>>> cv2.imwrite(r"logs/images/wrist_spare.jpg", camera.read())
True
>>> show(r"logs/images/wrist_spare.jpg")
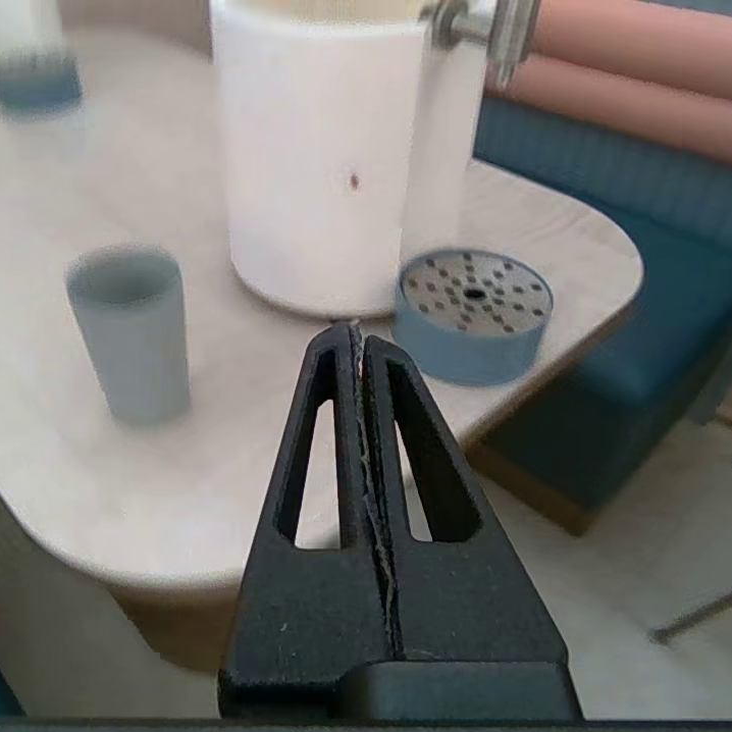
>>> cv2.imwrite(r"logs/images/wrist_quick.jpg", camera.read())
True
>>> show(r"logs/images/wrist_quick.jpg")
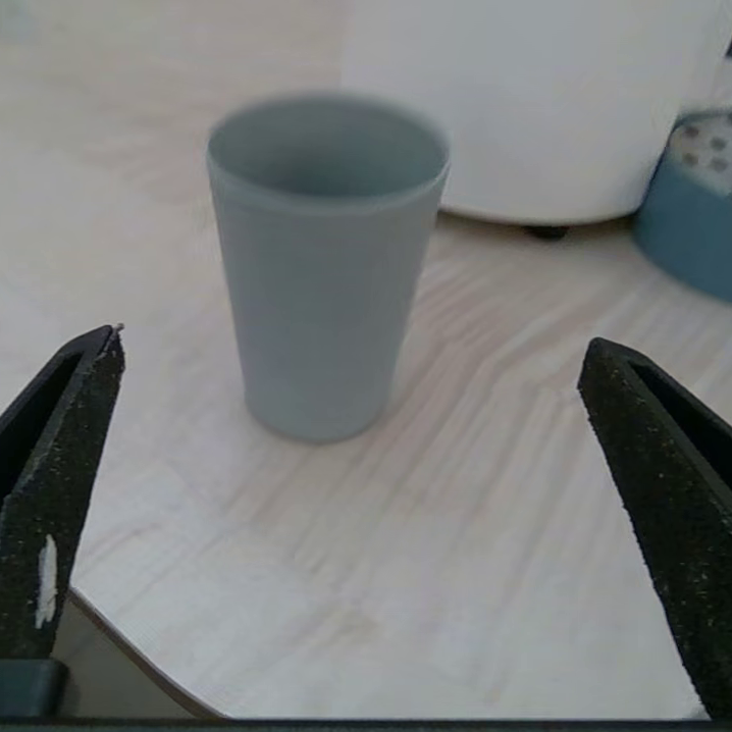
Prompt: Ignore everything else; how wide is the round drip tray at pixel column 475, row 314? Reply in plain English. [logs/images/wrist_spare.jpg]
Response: Looks like 11.6cm.

